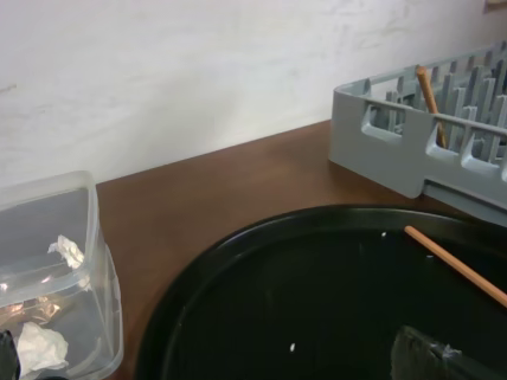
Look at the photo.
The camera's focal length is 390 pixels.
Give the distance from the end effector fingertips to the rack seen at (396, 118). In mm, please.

I estimate 448 mm.

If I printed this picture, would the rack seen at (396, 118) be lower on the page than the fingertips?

No.

